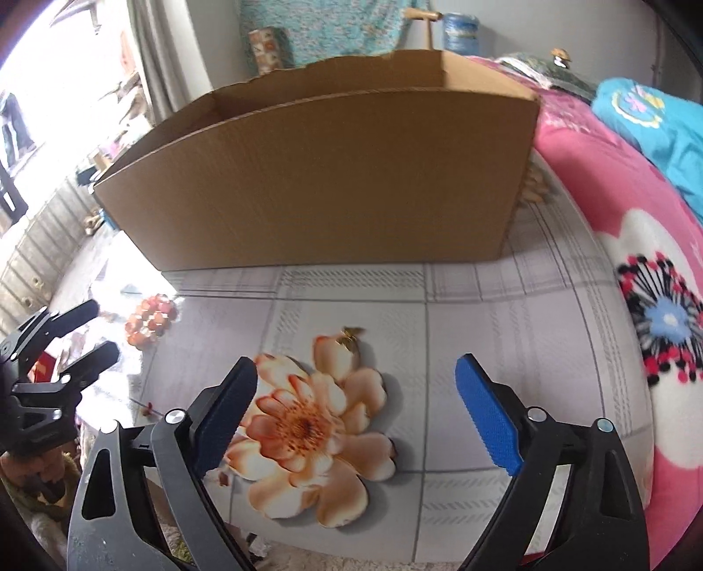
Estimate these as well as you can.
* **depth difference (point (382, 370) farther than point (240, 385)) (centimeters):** 3.7
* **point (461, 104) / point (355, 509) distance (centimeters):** 17.8
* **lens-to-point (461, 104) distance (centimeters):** 8.6
